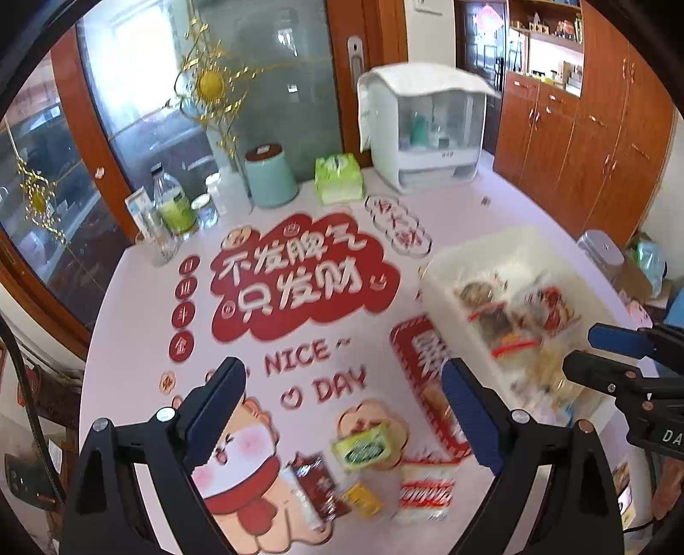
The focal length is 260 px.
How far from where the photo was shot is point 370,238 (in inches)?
18.68

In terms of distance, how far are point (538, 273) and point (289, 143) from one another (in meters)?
0.623

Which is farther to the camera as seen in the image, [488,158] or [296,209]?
[488,158]

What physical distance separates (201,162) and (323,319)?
49.4 centimetres

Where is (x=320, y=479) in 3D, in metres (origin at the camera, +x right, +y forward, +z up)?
(-0.022, 0.239, -0.214)

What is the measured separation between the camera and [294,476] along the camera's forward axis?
24.4 cm

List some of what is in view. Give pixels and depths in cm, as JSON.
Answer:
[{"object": "teal canister", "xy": [269, 178], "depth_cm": 51.7}, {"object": "white bin", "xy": [470, 255], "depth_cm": 34.3}, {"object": "green packet", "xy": [364, 447], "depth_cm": 24.7}, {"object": "white lidded cabinet", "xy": [423, 137], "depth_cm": 46.3}, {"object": "brown packet", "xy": [316, 478], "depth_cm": 24.1}, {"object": "green tissue pack", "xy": [338, 178], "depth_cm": 51.3}]

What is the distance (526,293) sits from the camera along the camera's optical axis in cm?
31.7

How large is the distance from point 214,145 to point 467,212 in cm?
60.4

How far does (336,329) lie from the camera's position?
1.192ft

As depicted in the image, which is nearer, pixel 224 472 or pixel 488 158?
pixel 224 472

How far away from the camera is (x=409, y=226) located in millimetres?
487

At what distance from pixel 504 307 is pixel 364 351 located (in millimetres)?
198

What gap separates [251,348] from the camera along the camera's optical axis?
35.7cm

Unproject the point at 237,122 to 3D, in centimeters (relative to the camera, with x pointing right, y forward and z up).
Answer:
(-24.4, 49.6, 39.5)

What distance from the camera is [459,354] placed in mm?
294

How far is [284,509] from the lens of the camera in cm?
21.6

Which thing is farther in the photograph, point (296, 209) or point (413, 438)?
point (296, 209)
